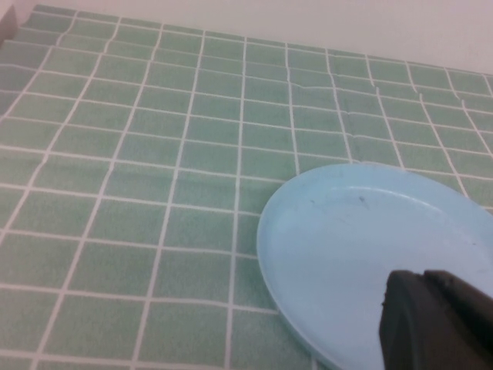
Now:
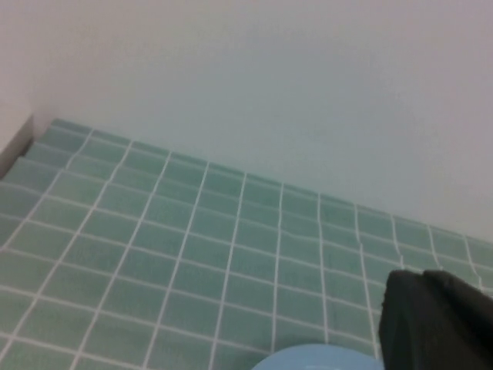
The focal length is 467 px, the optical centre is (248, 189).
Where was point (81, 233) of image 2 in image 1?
[83, 100]
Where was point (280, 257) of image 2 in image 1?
[294, 106]
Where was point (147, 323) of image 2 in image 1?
[166, 167]
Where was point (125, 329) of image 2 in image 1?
[144, 174]
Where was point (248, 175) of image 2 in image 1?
[248, 39]
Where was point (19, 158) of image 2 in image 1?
[6, 41]
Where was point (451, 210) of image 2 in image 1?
[468, 47]
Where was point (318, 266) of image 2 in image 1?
[335, 110]
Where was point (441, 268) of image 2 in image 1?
[463, 102]
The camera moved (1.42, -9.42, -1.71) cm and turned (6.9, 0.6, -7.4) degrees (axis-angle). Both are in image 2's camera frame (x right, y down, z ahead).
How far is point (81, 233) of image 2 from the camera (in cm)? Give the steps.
Match in image 1: (83, 100)
Lens distortion: small
Without the rotation = (83, 100) rotated by (-6.9, -0.6, 7.4) degrees = (90, 136)
Parallax in y = 136 - 233 = -97 px
Pixels from centre = 136 - 189 = -53 px
Depth = (focal length * move down - pixels from centre * move ahead) / parallax = (467 * (-9.42) - (-53) * (-1.71)) / (-97) = (-4399.14 - 90.63) / (-97) = -4489.77 / (-97) = 46.3 cm
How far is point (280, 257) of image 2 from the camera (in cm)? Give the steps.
Match in image 1: (294, 106)
Lens distortion: small
Without the rotation = (294, 106) rotated by (-6.9, -0.6, 7.4) degrees = (295, 169)
Parallax in y = 169 - 257 = -88 px
Pixels from centre = 169 - 189 = -20 px
Depth = (focal length * move down - pixels from centre * move ahead) / parallax = (467 * (-9.42) - (-20) * (-1.71)) / (-88) = (-4399.14 - 34.2) / (-88) = -4433.34 / (-88) = 50.4 cm
